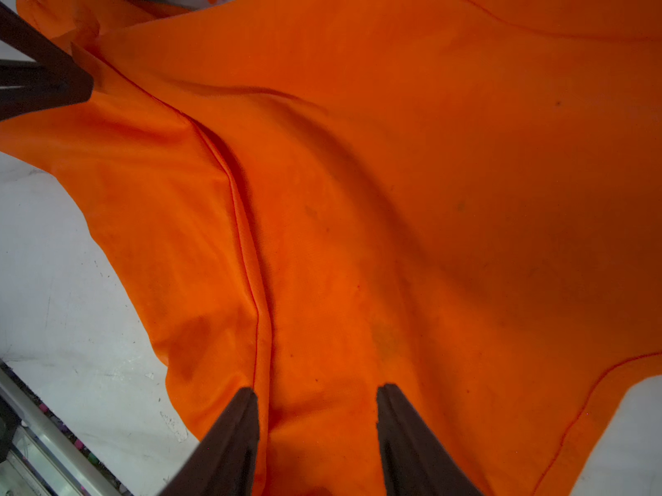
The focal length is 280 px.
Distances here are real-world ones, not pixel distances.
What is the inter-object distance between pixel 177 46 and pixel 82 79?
5.7 cm

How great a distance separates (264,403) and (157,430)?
121 mm

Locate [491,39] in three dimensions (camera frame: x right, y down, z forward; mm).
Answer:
(91, -110, 161)

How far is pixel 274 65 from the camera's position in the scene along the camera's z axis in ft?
0.565

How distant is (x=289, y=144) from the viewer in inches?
6.97

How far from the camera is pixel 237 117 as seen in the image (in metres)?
0.174

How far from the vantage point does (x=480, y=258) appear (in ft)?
0.557

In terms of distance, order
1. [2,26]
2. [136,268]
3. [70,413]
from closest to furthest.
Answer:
1. [2,26]
2. [136,268]
3. [70,413]

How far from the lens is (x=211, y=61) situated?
17.1cm

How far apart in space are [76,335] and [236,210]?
219 mm

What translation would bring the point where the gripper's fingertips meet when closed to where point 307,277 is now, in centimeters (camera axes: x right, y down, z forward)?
(-1.2, -3.0, 9.5)

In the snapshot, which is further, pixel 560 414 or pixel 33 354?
pixel 33 354

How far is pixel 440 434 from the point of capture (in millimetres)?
176

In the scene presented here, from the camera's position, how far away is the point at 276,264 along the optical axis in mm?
196

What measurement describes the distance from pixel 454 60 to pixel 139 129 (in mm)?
209

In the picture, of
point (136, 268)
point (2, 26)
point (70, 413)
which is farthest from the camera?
point (70, 413)

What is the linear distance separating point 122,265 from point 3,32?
0.147m

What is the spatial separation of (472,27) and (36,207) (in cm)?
40.3

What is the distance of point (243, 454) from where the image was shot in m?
0.081

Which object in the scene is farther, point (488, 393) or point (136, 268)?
point (136, 268)

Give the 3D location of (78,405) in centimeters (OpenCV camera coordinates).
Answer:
(-24.3, 14.1, 25.6)

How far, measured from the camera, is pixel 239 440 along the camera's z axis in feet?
0.247

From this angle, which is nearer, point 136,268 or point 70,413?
point 136,268

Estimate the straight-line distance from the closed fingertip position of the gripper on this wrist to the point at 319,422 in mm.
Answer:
117

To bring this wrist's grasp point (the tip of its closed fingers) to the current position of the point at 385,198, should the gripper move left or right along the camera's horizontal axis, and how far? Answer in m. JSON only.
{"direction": "right", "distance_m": 0.039}

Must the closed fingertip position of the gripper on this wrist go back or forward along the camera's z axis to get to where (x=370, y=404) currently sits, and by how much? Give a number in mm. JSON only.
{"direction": "forward", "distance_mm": 92}

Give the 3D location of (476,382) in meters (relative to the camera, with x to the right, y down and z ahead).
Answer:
(0.086, 0.074, 0.172)
